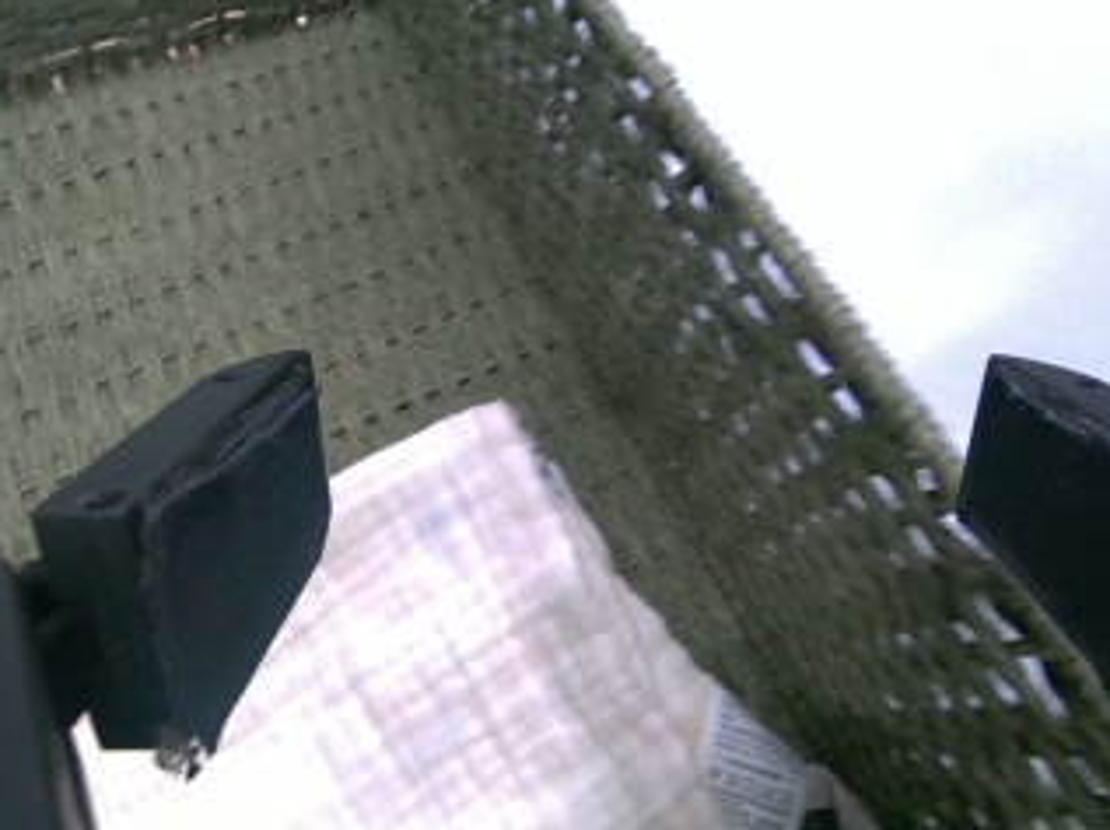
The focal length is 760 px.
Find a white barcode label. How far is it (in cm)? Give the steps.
Location: (751, 768)
Edges: (702, 759), (800, 759)
Apparent size = 800 - 702 = 98 px
True size ≈ 2.6 cm
Distance from the camera = focal length * true size / apparent size = 760 * 2.6 / 98 = 20.2 cm
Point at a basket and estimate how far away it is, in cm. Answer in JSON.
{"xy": [400, 180], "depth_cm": 27.7}
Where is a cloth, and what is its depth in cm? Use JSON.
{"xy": [477, 695], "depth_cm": 18.8}
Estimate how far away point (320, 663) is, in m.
0.19
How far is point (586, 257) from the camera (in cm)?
21.8
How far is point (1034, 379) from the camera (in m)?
0.09
